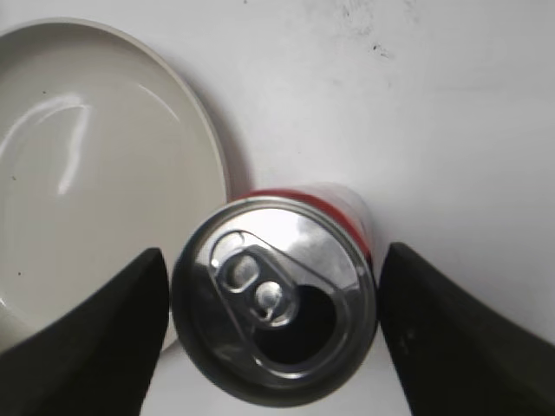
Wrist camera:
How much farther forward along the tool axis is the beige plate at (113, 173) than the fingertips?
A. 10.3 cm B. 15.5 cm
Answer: B.
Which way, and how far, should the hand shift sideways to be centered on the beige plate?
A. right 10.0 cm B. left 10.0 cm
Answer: B.
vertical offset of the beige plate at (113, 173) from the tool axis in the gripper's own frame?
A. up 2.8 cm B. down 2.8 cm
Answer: B.
